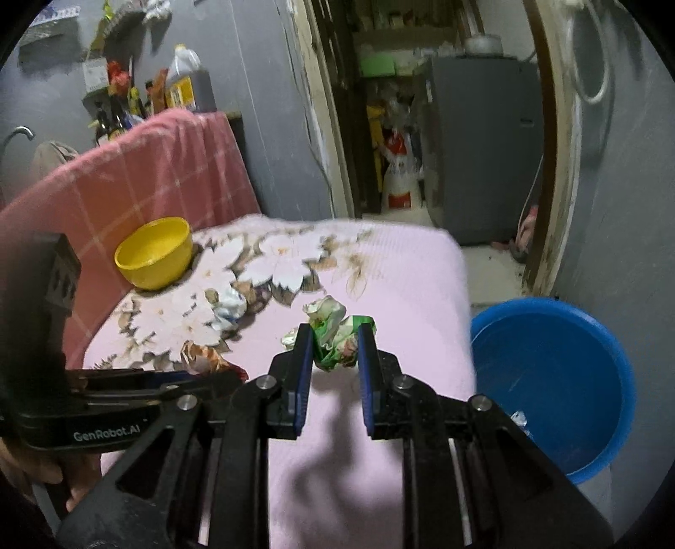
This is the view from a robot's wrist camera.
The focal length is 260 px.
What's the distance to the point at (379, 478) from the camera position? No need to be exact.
11 cm
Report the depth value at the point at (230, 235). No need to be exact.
38 cm
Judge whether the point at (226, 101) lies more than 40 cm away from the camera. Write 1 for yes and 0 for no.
1
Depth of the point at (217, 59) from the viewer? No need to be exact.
51 cm
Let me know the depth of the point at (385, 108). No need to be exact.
133 cm
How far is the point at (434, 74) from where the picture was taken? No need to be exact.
70 cm
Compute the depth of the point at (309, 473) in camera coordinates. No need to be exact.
12 cm
